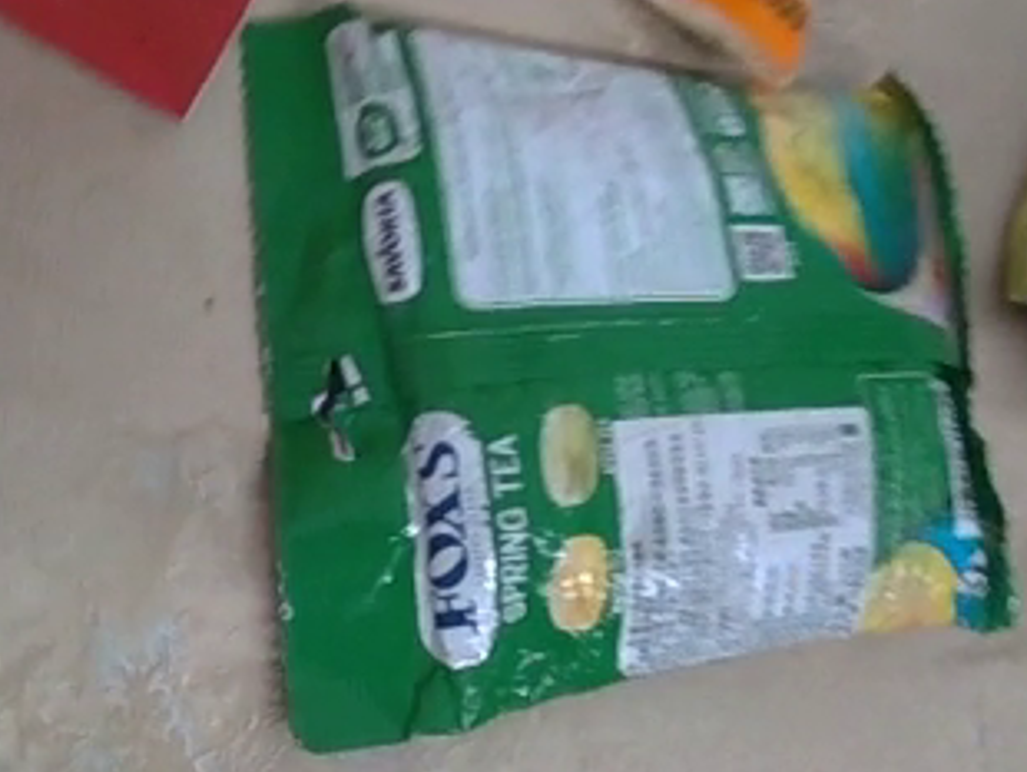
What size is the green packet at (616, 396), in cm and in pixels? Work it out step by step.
Actual size ~ 12.3 cm
Edges: (571, 58), (654, 672)
Apparent size = sqrt((654 - 571)**2 + (672 - 58)**2) = 620 px
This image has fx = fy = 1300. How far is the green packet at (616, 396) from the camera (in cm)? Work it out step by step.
Distance = focal length * actual size / apparent size = 1300 * 12.3 / 620 = 25.8 cm
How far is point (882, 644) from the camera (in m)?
0.301
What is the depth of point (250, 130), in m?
0.238
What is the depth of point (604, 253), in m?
0.243
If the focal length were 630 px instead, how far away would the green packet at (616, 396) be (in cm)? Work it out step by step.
Distance = focal length * actual size / apparent size = 630 * 12.3 / 620 = 12.5 cm
